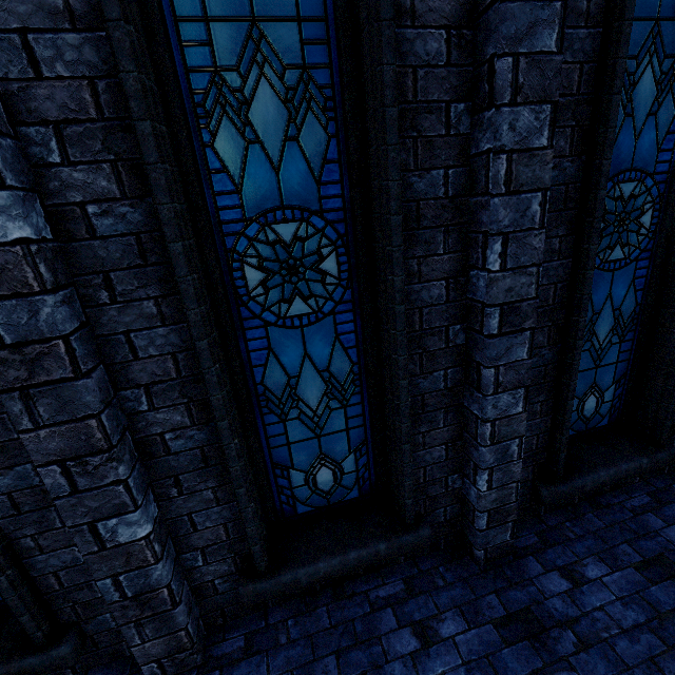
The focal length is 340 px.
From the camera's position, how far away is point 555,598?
9.77 feet

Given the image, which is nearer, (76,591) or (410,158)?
(410,158)

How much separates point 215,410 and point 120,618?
1.72 m

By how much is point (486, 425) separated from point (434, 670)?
1.92 meters

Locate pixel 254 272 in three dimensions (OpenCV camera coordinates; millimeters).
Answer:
(-591, -463, 2410)

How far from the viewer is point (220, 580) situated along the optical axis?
291 centimetres

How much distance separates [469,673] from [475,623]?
0.36m

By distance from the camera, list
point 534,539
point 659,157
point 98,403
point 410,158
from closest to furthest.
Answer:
point 98,403 < point 410,158 < point 659,157 < point 534,539

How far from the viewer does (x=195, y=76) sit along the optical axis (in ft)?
6.50

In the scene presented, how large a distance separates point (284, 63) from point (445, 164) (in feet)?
3.89

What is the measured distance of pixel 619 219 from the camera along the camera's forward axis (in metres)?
3.05

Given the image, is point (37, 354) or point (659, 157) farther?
point (659, 157)

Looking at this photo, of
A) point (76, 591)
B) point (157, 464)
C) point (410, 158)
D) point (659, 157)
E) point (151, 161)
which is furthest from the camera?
point (659, 157)

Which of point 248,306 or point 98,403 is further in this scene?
point 248,306

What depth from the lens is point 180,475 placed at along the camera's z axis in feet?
8.21

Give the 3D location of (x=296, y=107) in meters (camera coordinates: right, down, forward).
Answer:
(-0.26, -1.47, 2.16)

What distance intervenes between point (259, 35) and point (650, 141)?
3246 mm

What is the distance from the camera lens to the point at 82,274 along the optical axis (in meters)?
1.95

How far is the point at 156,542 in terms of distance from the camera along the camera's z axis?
237 centimetres

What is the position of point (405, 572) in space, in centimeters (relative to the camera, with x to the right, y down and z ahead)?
(67, 232, 333)

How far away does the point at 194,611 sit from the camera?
9.28ft

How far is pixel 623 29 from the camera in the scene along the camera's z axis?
216cm

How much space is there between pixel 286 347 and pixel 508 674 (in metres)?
2.99
